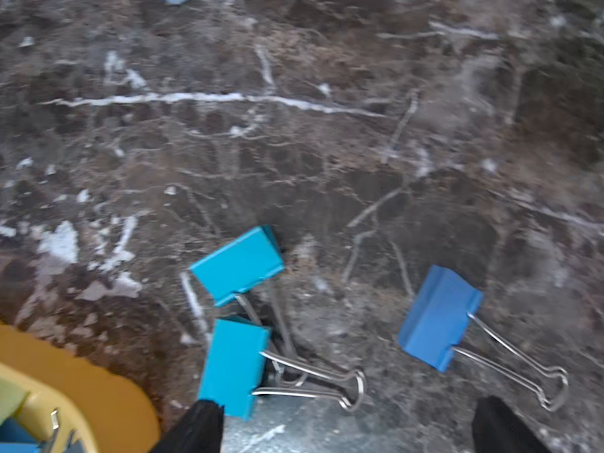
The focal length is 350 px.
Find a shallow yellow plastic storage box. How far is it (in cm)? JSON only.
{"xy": [103, 405], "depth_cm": 18.9}
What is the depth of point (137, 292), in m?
0.25
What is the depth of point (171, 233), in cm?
25.0
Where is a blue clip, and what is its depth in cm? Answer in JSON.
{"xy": [248, 261], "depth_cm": 22.2}
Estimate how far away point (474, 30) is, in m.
0.24
